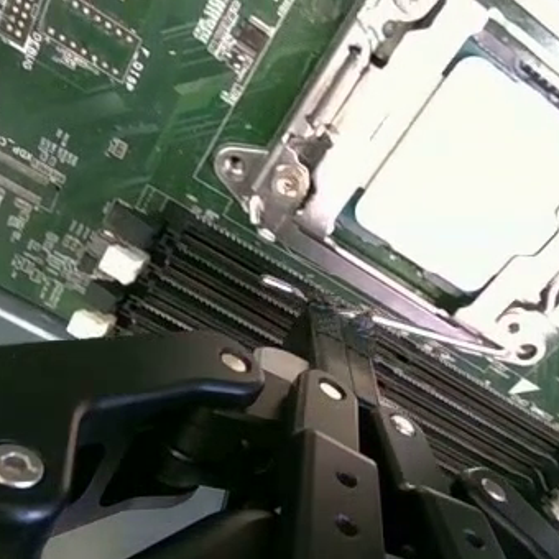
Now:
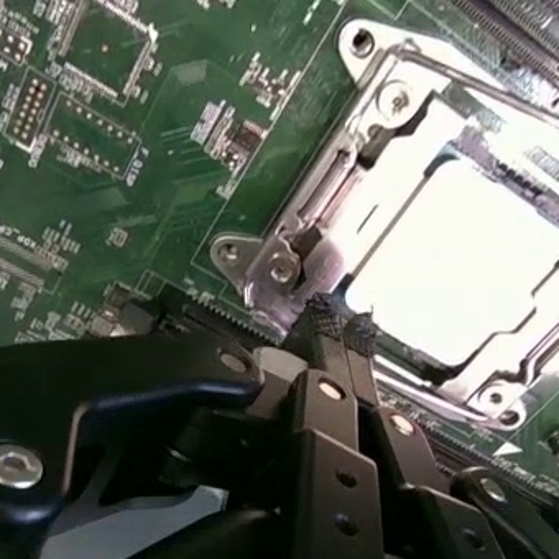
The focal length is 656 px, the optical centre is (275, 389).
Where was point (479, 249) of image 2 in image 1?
[499, 159]
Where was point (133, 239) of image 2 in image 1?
[134, 150]
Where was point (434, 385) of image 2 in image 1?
[448, 314]
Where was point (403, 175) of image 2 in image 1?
[420, 75]
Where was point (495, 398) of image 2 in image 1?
[513, 328]
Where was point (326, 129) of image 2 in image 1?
[338, 24]
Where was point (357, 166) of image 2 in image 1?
[371, 66]
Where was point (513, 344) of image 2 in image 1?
[534, 269]
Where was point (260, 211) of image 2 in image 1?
[267, 118]
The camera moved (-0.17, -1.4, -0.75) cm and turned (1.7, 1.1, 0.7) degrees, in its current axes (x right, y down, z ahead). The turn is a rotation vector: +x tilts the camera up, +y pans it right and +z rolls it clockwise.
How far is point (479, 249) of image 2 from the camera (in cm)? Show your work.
In image 1: (499, 159)
Lens distortion: small
With the camera's turn undone = (499, 159) rotated by (-1.7, -1.1, -0.7) degrees = (480, 179)
Parallax in y = 179 - 249 = -70 px
Pixels from centre = 179 - 389 = -210 px
Depth = (focal length * move down - pixels from centre * move ahead) / parallax = (656 * (-1.4) - (-210) * (-0.75)) / (-70) = (-918.4 - 157.5) / (-70) = -1075.9 / (-70) = 15.4 cm
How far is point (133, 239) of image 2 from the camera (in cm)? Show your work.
In image 1: (134, 150)
Lens distortion: small
With the camera's turn undone = (134, 150) rotated by (-1.7, -1.1, -0.7) degrees = (120, 173)
Parallax in y = 173 - 239 = -66 px
Pixels from centre = 173 - 389 = -216 px
Depth = (focal length * move down - pixels from centre * move ahead) / parallax = (656 * (-1.4) - (-216) * (-0.75)) / (-66) = (-918.4 - 162) / (-66) = -1080.4 / (-66) = 16.4 cm
